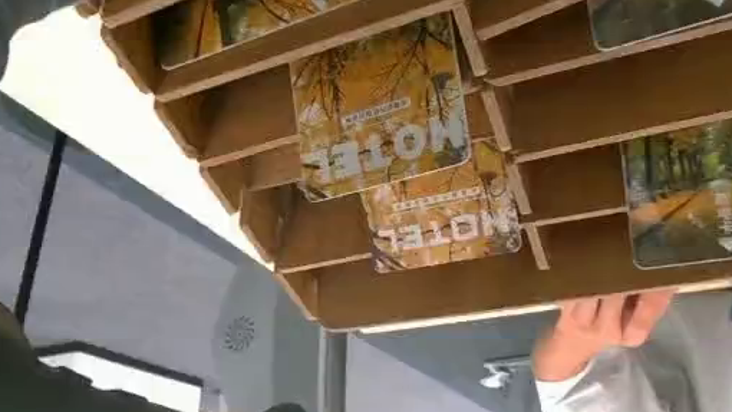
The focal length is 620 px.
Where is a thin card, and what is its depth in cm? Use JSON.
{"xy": [439, 214], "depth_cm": 21.6}
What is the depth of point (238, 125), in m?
0.212
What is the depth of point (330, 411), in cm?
202.3
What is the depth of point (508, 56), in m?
0.176
